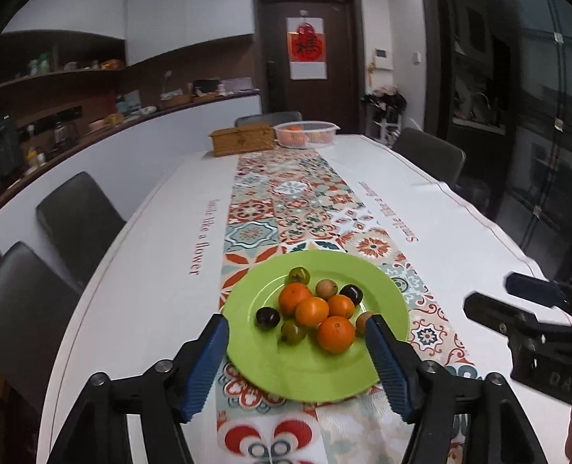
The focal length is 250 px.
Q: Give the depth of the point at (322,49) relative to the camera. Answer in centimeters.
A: approx. 185.9 centimeters
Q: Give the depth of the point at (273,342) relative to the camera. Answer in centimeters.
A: approx. 25.5 centimeters
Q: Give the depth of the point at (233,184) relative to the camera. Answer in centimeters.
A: approx. 67.9 centimeters
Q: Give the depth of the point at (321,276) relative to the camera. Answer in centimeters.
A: approx. 33.4 centimeters
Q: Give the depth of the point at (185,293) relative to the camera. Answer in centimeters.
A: approx. 33.7 centimeters
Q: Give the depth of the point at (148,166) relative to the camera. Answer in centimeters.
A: approx. 154.7 centimeters
